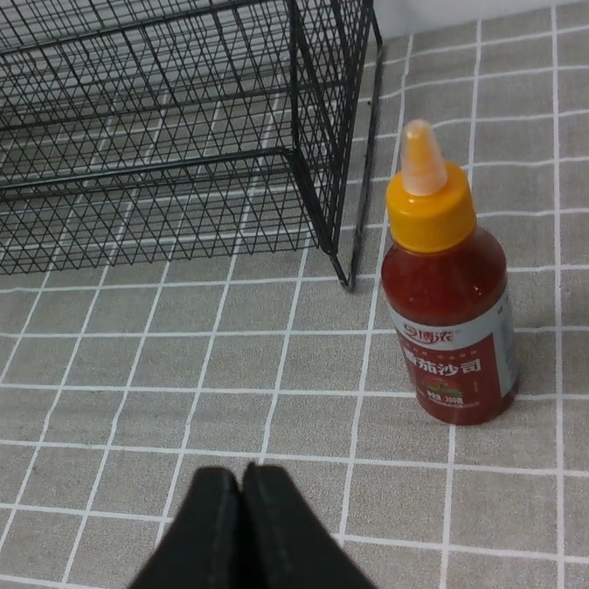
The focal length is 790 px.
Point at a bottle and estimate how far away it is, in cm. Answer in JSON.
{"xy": [443, 272], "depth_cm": 31.8}
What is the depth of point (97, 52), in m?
0.650
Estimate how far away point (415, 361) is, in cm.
36.8
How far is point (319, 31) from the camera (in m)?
0.491
